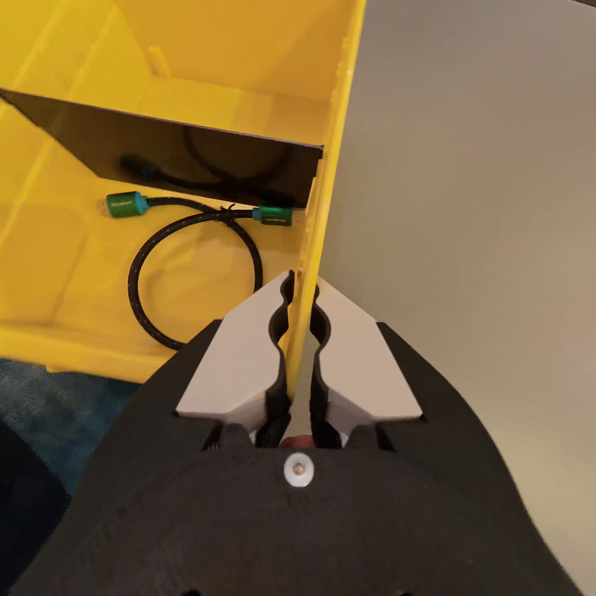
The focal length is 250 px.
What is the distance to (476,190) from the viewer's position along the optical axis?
0.234 metres

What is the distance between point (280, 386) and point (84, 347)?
5.48 inches

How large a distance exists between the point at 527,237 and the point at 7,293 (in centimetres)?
40.7

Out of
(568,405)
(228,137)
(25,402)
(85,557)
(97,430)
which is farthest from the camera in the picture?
(97,430)

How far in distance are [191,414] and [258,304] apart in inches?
1.94

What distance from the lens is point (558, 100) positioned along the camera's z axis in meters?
0.260

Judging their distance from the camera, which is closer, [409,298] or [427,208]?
[409,298]

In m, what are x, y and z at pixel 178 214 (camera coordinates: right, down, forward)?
(-0.103, -0.072, 0.217)

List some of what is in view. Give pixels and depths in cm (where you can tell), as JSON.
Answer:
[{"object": "dark divider", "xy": [180, 151], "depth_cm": 16.8}, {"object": "hdmi cable", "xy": [193, 267]}]

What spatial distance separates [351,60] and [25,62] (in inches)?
8.04

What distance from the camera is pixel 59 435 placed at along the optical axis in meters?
0.228

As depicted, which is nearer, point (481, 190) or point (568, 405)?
point (568, 405)

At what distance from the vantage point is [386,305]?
0.680ft

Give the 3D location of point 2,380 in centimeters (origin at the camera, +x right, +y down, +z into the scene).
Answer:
(-25.9, 7.3, 21.9)

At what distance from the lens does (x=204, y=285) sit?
0.679 ft

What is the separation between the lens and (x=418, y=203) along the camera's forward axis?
0.231 metres

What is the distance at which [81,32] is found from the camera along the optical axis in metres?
0.184

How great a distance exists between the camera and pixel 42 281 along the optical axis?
0.607ft
